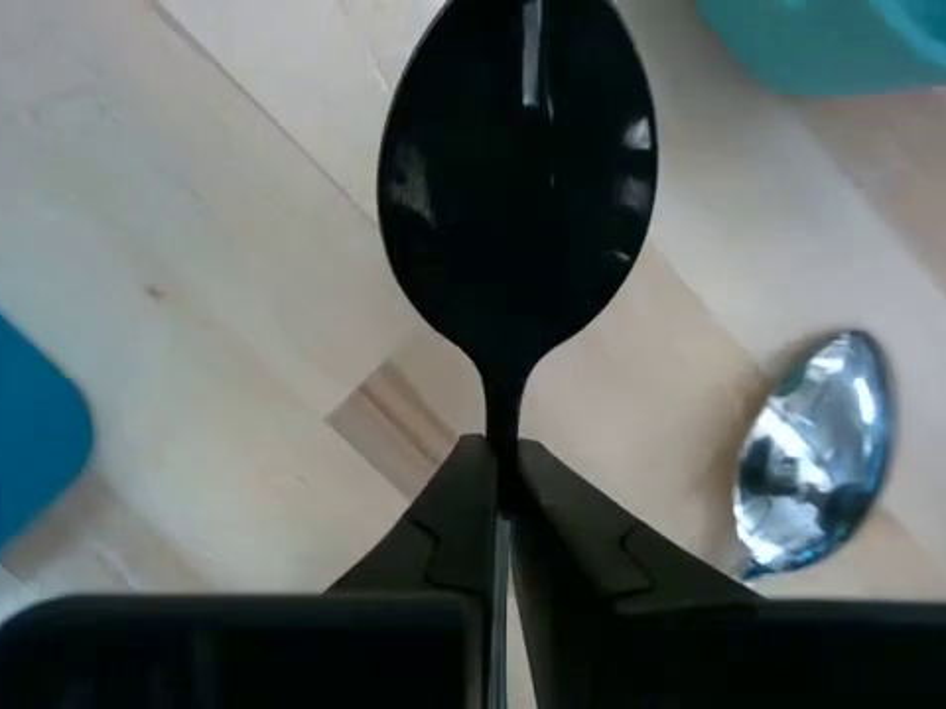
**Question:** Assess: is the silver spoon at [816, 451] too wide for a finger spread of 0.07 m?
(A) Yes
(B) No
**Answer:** B

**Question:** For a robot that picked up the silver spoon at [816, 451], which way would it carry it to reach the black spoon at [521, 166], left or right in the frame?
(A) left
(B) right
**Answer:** A

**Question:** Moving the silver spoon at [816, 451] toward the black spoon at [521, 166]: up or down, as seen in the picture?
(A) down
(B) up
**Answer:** B

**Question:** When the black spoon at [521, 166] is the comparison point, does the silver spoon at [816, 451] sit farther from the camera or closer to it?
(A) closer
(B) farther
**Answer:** B

